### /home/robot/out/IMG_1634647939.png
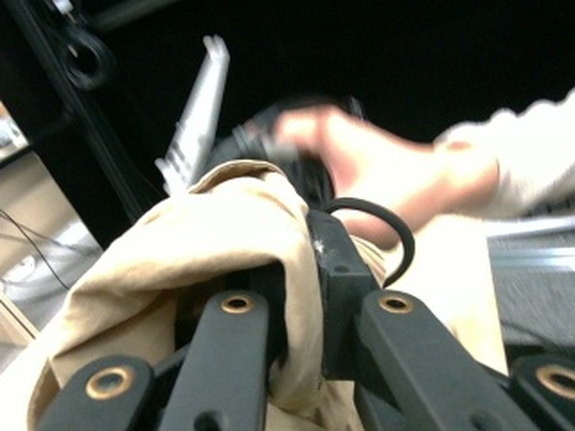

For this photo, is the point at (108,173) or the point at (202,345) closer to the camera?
The point at (202,345).
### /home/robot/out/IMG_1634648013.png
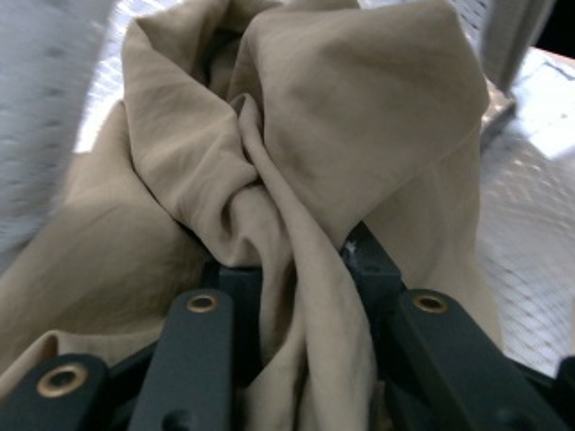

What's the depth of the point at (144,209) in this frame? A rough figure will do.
9 centimetres.
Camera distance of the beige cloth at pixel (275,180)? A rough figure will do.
8 centimetres.
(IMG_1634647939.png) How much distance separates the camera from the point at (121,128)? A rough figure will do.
141 centimetres.
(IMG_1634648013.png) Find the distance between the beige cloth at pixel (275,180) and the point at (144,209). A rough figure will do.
3 centimetres.
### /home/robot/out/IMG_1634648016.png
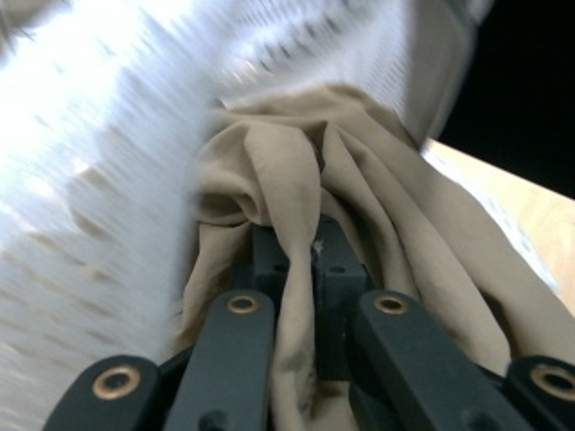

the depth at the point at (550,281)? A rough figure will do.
31 centimetres.
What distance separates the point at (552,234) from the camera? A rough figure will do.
35 centimetres.
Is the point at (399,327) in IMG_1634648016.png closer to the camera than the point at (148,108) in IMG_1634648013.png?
Yes.
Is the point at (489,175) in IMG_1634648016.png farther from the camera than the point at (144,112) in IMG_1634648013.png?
Yes.
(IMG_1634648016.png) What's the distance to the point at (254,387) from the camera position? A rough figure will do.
5 centimetres.
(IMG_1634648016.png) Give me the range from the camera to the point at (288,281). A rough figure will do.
8 centimetres.
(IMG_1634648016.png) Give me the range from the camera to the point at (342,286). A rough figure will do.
8 centimetres.
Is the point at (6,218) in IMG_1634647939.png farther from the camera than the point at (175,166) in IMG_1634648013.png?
Yes.
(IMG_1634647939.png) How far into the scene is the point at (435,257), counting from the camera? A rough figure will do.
48 centimetres.
